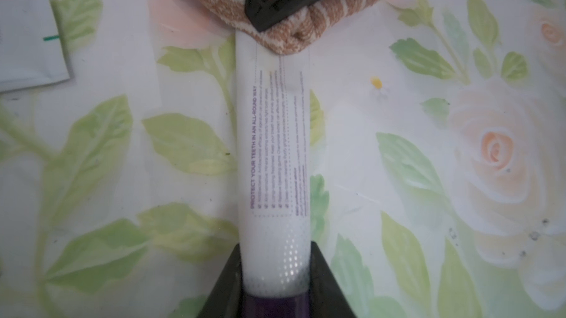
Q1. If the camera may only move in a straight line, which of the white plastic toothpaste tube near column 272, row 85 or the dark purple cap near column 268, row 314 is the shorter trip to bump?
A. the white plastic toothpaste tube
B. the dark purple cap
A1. B. the dark purple cap

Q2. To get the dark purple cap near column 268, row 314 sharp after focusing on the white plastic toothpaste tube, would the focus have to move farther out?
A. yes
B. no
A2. B. no

